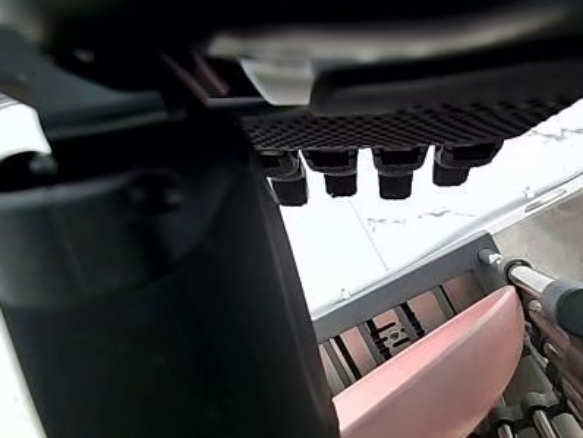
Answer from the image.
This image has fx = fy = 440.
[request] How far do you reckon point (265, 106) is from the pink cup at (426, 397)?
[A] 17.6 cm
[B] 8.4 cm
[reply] B
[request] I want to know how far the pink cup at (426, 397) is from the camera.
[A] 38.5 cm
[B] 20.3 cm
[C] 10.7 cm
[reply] C
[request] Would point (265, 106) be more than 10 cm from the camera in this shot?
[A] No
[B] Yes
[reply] A
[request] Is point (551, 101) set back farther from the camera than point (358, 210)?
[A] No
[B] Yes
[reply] A
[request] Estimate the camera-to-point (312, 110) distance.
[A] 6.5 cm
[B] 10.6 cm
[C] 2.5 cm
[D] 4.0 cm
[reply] A
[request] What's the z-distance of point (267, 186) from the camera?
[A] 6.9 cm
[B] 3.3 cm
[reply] A
